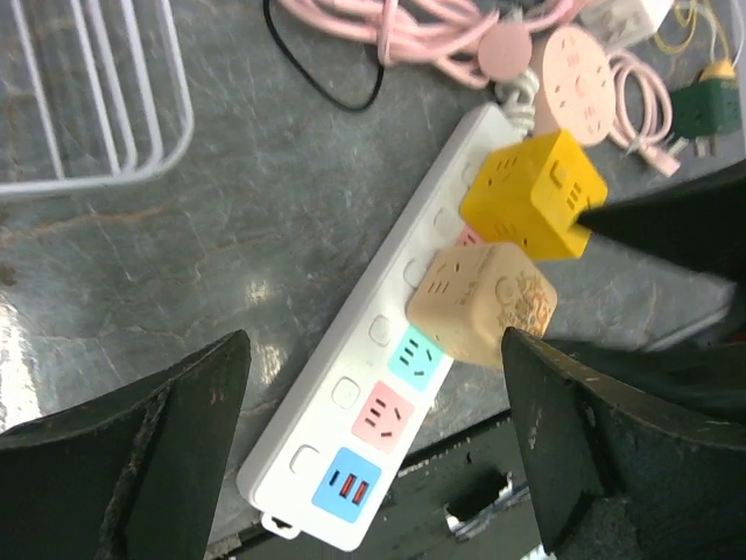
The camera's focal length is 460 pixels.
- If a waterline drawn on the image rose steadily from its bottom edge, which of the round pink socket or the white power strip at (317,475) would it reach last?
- the round pink socket
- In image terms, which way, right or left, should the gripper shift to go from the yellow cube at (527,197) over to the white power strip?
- left
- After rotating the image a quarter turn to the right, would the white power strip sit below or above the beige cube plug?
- above
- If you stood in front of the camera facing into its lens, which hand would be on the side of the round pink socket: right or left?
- left
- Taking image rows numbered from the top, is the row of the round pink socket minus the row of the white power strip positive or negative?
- negative
